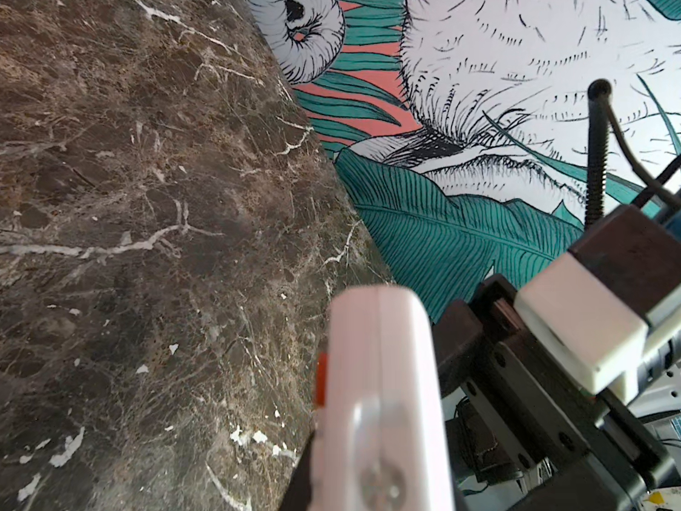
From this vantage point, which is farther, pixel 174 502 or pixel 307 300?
pixel 307 300

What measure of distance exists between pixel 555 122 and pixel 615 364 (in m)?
0.650

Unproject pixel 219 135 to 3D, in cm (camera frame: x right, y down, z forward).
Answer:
(-13.6, -13.1, 46.8)

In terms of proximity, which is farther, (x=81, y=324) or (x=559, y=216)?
(x=559, y=216)

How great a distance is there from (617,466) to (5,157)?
1.107ft

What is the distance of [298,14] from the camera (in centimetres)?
74.0

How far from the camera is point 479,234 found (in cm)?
74.6

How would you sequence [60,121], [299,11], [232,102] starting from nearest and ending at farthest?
[60,121] < [232,102] < [299,11]

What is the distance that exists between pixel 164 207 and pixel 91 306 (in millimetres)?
107

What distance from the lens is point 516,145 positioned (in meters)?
0.679

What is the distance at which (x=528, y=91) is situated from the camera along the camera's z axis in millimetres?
649

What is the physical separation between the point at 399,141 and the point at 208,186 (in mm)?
429

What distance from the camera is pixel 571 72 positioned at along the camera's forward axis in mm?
619

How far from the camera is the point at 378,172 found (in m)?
0.775

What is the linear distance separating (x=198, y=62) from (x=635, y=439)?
524mm

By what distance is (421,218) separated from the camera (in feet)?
2.531

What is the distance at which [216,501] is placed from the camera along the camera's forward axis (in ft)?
0.980

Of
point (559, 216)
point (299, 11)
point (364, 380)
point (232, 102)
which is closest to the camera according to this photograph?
point (364, 380)

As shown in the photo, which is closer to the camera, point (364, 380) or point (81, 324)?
point (364, 380)

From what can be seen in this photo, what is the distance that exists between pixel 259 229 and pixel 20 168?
22.3 centimetres

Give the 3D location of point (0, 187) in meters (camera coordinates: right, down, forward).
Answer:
(-0.203, -0.040, 0.259)

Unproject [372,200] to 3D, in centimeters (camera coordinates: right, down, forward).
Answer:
(6.6, -10.5, 79.3)

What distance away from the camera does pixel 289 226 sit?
0.516 m
